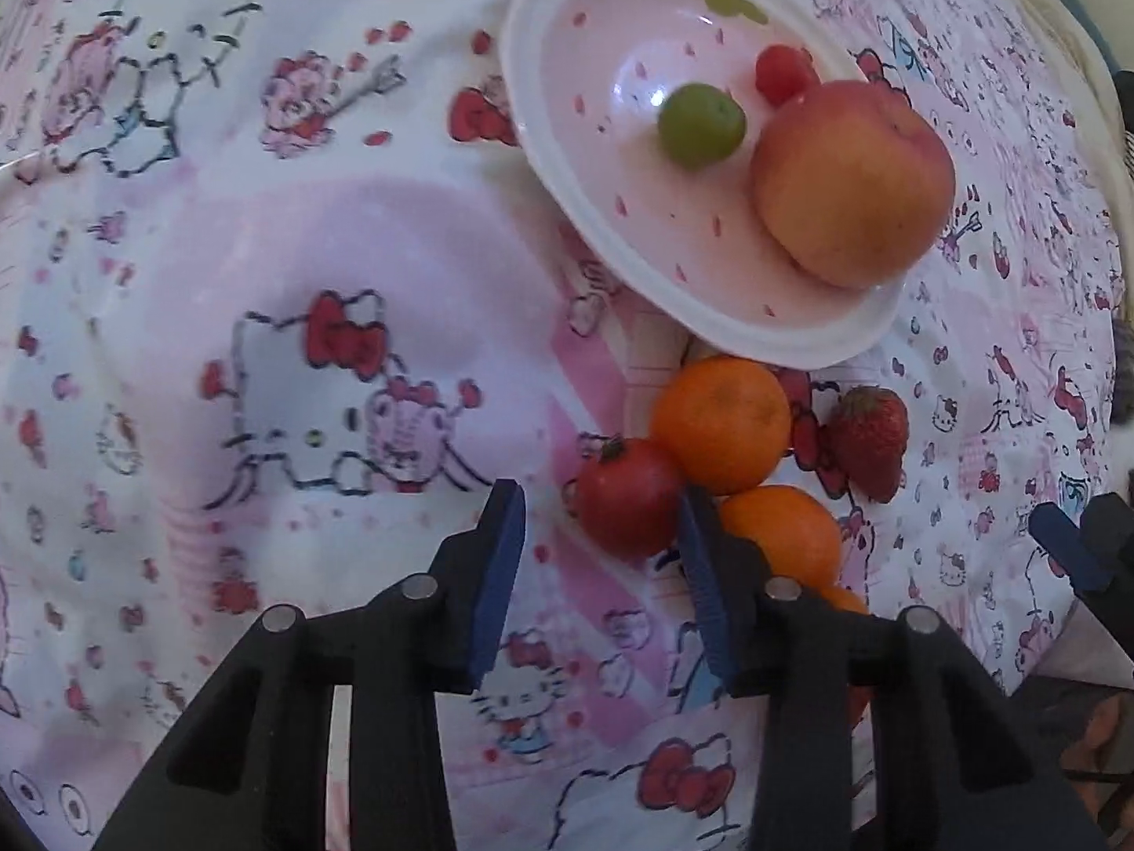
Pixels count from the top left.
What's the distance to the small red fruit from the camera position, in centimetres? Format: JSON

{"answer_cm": 17.7}

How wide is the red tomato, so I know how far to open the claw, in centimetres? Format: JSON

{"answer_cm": 2.9}

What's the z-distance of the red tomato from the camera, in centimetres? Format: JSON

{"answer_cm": 11.9}

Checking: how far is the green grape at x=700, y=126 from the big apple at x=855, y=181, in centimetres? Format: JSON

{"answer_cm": 5.5}

